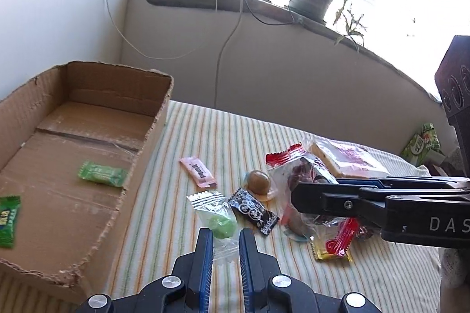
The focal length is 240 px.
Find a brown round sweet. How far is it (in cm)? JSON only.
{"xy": [257, 180], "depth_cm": 25.2}
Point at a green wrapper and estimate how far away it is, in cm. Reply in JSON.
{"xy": [92, 172], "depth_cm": 20.2}
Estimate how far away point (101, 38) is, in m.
0.431
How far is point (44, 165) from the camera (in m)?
0.192
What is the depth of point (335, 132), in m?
0.804
